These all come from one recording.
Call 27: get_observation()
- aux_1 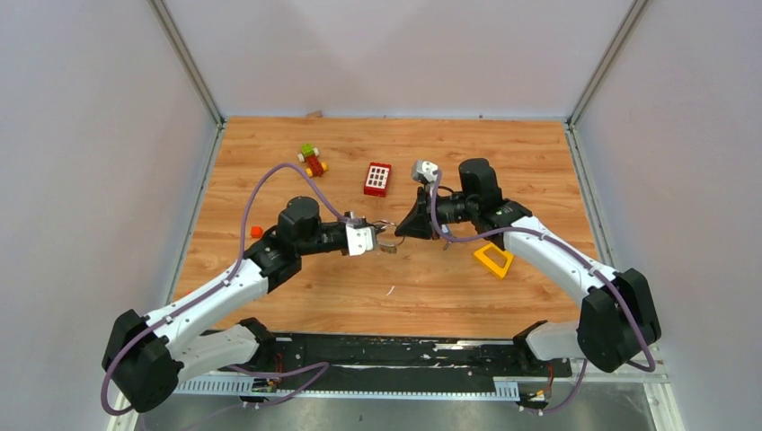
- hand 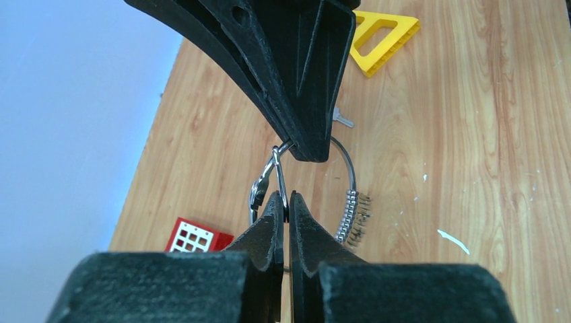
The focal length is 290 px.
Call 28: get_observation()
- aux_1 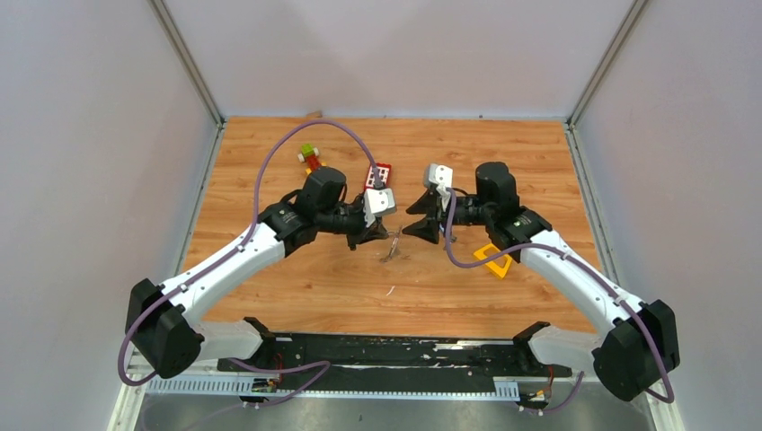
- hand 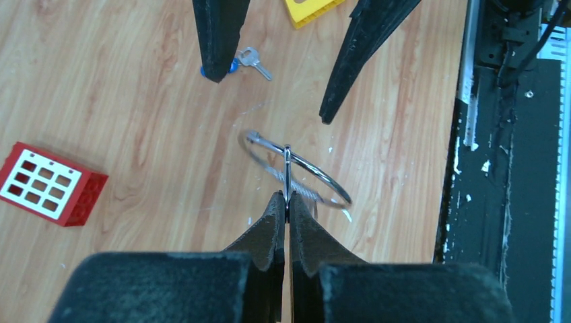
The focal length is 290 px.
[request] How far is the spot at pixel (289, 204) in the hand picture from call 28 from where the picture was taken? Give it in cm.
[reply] 13 centimeters
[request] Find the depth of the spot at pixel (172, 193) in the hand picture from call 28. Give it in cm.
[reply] 34 centimeters
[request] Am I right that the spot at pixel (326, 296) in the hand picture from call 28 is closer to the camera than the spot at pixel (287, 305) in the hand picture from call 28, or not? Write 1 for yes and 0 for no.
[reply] 1
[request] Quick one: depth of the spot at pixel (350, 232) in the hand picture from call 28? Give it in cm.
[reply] 33 centimeters
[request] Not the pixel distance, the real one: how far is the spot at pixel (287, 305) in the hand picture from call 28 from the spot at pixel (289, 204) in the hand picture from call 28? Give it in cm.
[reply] 5 centimeters
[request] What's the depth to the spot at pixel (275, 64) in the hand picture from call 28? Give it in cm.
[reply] 37 centimeters
